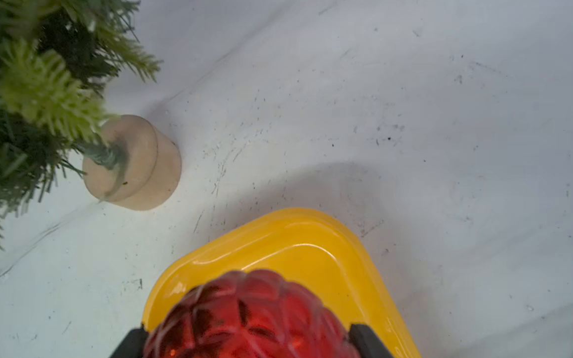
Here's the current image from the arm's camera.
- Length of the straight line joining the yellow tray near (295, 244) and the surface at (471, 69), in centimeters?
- Around 21 cm.
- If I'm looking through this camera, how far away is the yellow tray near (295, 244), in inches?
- Approximately 11 in.
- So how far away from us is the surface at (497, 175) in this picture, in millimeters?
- Depth: 285 mm.
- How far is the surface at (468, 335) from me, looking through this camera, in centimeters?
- Somewhere near 26 cm.
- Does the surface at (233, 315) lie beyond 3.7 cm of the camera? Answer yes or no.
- Yes
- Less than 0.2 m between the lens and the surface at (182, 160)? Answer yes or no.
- No
